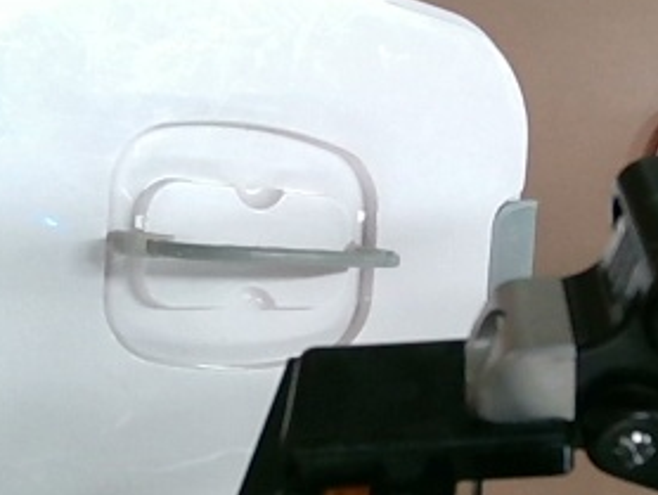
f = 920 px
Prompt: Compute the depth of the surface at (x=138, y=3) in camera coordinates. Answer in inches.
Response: Somewhere near 13.3 in.

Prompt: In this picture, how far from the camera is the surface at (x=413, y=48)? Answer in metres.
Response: The surface at (x=413, y=48) sits about 0.414 m away.

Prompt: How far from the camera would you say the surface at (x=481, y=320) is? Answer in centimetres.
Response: That's 12.6 cm.

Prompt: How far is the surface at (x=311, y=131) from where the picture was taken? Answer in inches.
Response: Depth: 15.2 in.

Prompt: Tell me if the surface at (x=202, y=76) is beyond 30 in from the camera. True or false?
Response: False

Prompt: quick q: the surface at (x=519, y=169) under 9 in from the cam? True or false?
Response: False

